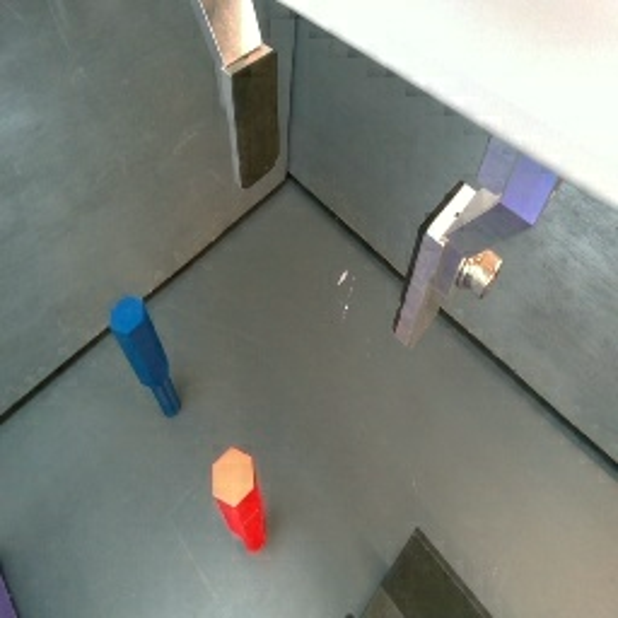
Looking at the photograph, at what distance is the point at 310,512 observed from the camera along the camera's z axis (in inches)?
10.87

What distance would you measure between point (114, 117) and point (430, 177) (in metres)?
0.290

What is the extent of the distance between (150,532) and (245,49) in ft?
0.816

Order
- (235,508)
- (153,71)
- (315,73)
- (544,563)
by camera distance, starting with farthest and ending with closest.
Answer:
(315,73) > (153,71) > (544,563) > (235,508)

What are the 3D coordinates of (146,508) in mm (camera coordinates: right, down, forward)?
(-115, 109, 278)

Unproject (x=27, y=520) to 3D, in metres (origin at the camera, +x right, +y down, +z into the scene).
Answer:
(-0.200, 0.115, 0.274)

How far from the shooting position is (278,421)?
12.15 inches

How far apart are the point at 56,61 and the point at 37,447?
0.239 m

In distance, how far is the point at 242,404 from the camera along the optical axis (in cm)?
31.5

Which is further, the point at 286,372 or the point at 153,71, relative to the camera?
the point at 153,71

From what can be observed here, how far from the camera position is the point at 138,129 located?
34.9 cm

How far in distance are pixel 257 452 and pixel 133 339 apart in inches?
4.60

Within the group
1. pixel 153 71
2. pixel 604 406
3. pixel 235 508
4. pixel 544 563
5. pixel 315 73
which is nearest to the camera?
pixel 235 508

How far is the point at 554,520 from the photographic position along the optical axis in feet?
0.895

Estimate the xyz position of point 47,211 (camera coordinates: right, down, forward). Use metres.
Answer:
(-0.213, -0.063, 0.313)

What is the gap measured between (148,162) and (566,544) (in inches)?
16.26

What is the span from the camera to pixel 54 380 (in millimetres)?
326

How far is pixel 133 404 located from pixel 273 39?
291mm

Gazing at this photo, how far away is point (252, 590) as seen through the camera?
0.832 feet

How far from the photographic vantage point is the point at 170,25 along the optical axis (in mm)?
361

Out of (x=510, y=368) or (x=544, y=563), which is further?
(x=510, y=368)

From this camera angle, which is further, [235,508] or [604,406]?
[604,406]

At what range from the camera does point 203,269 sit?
383mm
